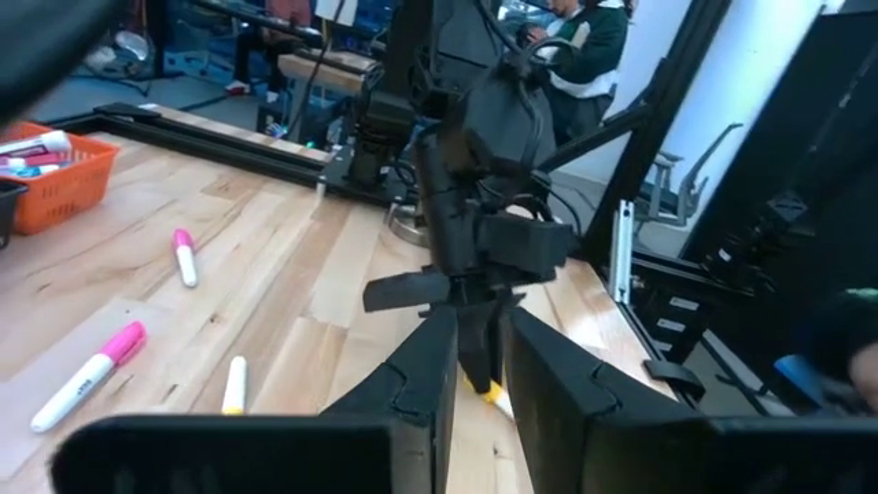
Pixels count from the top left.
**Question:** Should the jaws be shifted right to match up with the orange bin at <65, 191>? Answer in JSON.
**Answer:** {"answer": false}

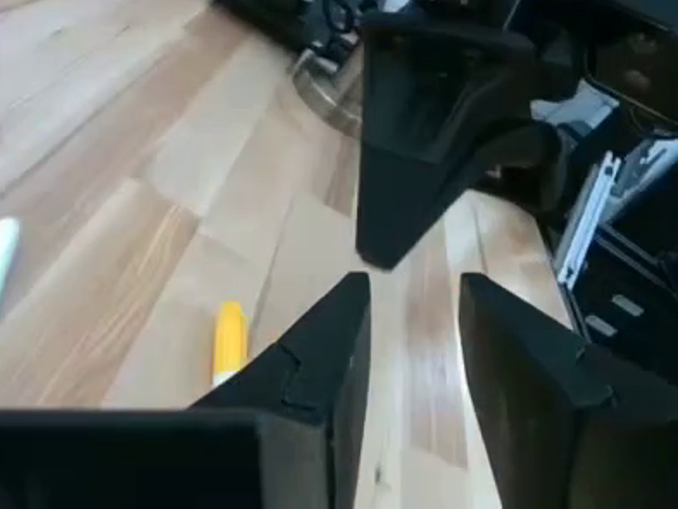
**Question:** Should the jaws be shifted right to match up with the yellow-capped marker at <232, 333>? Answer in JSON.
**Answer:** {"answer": false}

